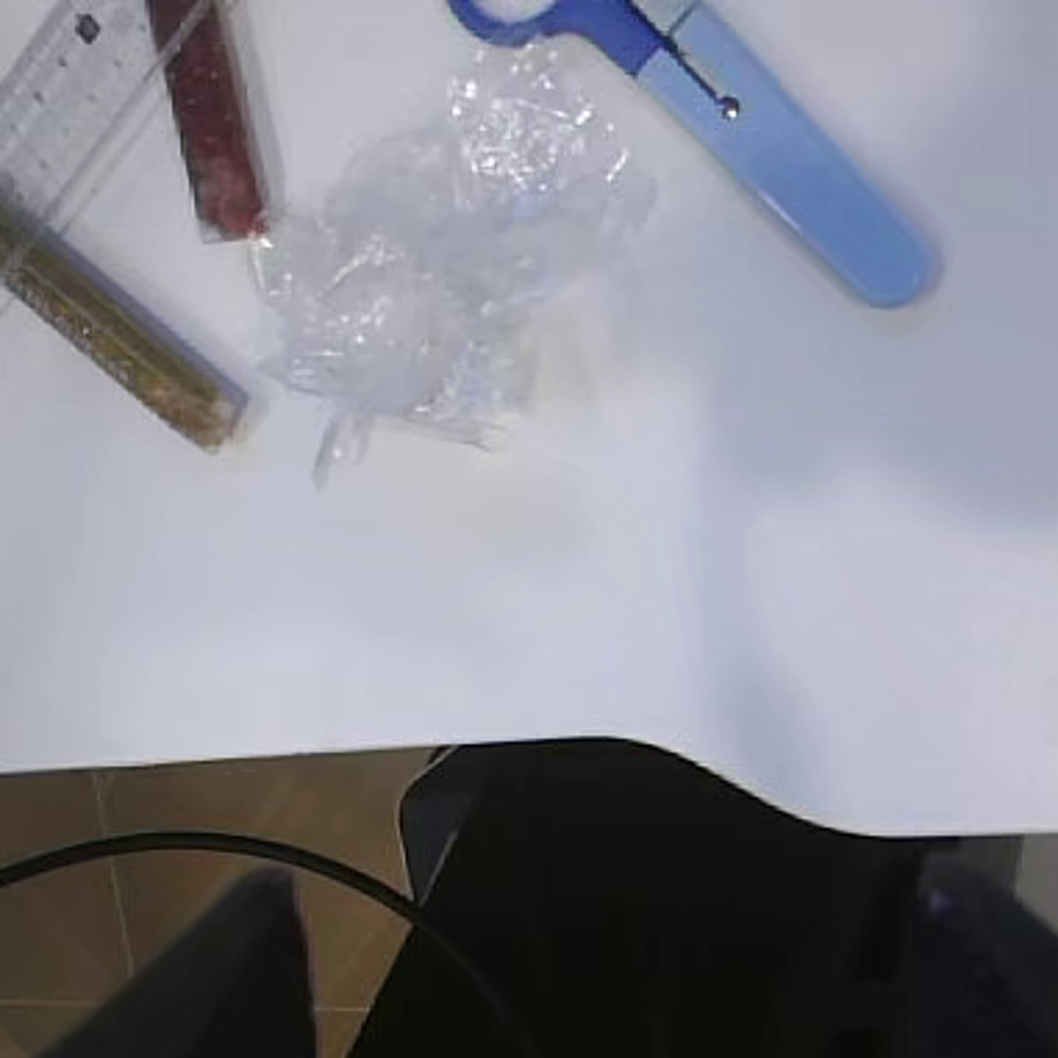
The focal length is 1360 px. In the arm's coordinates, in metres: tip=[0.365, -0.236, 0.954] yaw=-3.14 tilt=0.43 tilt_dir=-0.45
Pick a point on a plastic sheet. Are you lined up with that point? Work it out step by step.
Plastic sheet: at (442, 251)
Spot straight below the gripper: (896, 550)
Error right in the picture ≈ -0.101 m
Error up in the picture ≈ 0.057 m
Picture right, in the arm's axes = (cos(yaw), sin(yaw)) = (cos(-3.14), sin(-3.14)) = (-1.000, -0.002)
Picture up, in the arm's axes = (-sin(yaw), cos(yaw)) = (0.002, -1.000)
Move = error right × picture right + error up × picture up = -0.101 × (-1.000, -0.002) + 0.057 × (0.002, -1.000) = (0.101, -0.057) m
Goal = tip + move = (0.365, -0.236) + (0.101, -0.057) = (0.466, -0.293) m
Distance to move = √(0.101² + (-0.057)²) = 0.116 m
Lined up (within 0.02 m)? 0.116 ≥ 0.02, so no
